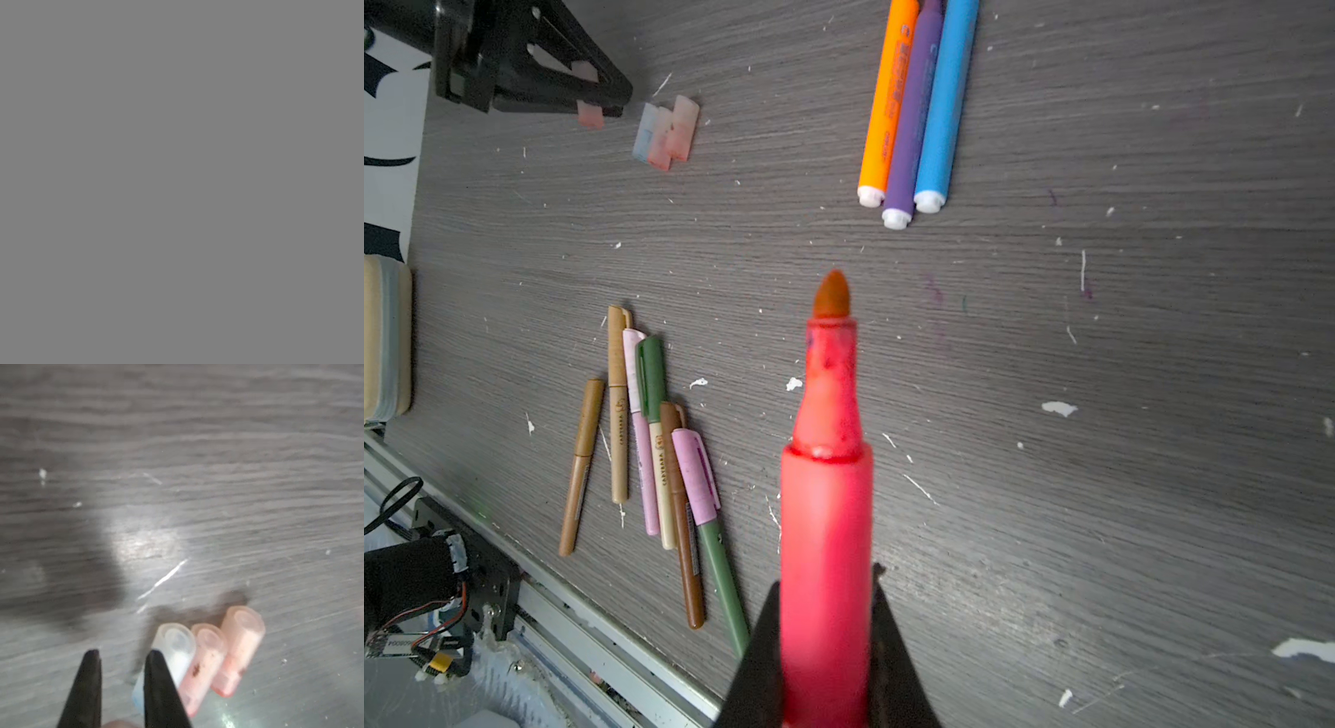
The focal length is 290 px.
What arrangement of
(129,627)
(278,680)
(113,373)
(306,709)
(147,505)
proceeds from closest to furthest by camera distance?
(113,373)
(147,505)
(129,627)
(278,680)
(306,709)

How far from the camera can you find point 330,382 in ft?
0.32

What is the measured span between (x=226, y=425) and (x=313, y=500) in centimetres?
5.6

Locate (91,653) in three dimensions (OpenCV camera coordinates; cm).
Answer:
(-2.8, 3.1, 9.1)

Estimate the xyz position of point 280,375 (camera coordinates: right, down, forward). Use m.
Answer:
(0.028, -0.047, 0.087)

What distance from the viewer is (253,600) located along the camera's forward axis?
5.64 inches

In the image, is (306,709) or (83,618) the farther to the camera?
(306,709)

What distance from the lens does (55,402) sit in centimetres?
6.0

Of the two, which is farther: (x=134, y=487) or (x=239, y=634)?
(x=239, y=634)

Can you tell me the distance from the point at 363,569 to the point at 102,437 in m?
0.16

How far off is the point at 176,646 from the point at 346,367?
0.339 ft

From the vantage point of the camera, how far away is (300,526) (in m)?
0.13

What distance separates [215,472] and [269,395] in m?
0.03

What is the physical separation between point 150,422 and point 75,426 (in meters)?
0.02

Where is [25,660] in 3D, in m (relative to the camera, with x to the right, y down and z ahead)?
(-0.054, 0.037, 0.098)

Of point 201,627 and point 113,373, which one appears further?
point 201,627

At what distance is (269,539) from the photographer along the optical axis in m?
0.13

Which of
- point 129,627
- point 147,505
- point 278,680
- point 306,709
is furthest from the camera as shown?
point 306,709

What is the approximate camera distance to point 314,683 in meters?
0.23

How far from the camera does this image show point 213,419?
8.4 centimetres

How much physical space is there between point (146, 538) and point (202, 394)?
43mm

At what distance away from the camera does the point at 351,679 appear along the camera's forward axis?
10.19 inches

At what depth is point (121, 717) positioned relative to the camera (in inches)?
5.68
